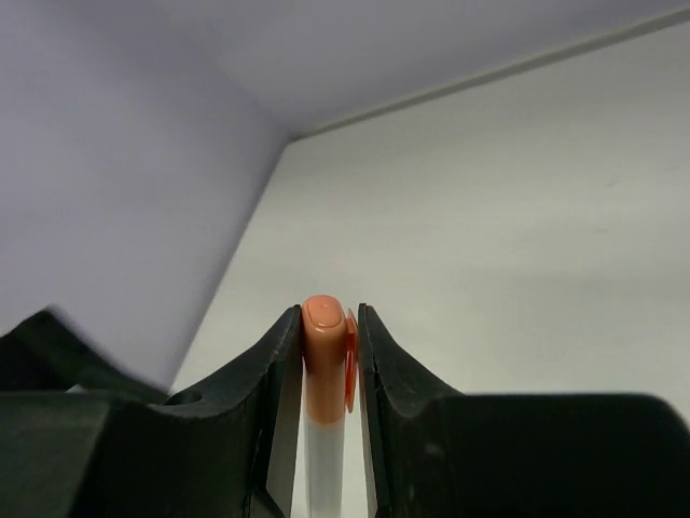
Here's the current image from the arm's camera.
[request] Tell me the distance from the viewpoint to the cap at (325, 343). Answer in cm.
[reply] 13.3 cm.
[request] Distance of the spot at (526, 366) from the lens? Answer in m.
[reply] 0.365 m.
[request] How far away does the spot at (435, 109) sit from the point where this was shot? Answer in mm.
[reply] 633 mm.
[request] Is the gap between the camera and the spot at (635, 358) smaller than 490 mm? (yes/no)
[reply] Yes.
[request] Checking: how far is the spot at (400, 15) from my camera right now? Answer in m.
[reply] 0.571 m.
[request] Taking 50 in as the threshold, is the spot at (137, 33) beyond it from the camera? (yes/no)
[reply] No.
